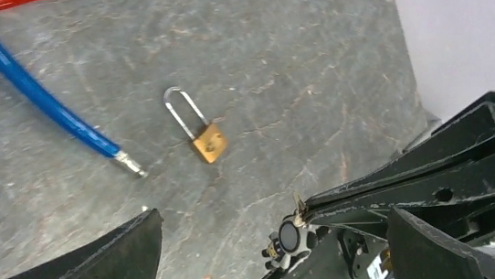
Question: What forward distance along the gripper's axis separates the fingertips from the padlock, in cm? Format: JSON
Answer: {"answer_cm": 16}

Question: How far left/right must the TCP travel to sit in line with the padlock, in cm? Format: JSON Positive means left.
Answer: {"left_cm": 6}

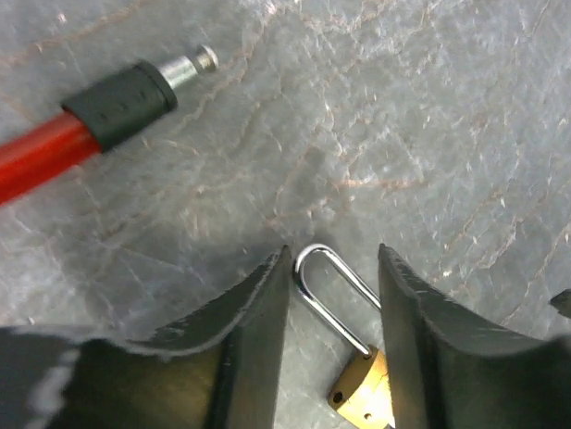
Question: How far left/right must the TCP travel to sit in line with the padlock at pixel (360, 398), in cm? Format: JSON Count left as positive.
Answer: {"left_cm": -1}

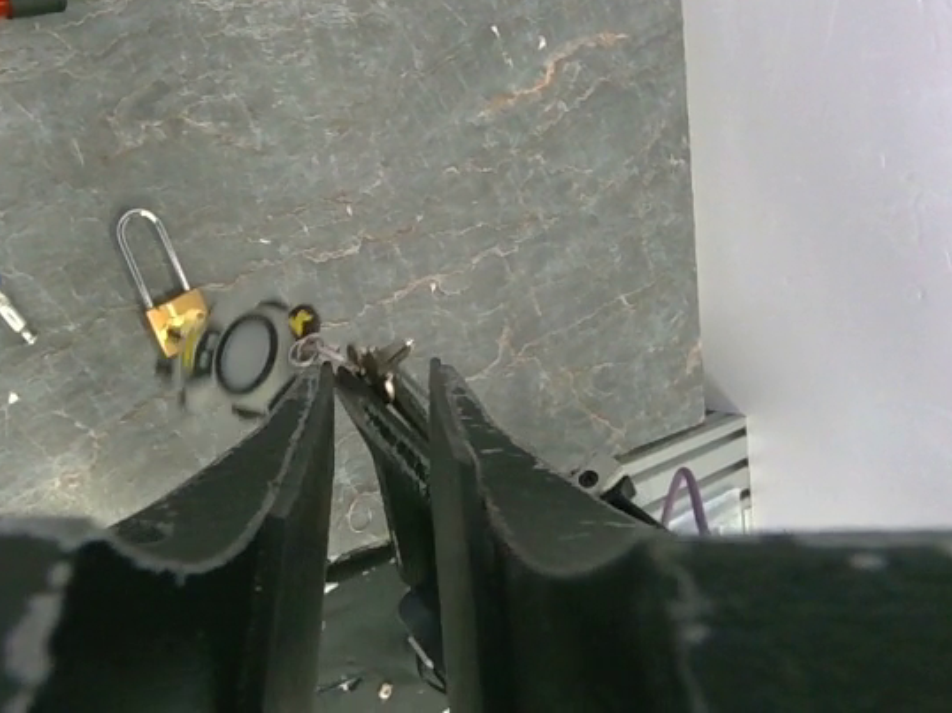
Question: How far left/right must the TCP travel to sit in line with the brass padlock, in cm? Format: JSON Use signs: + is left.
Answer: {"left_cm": 11}

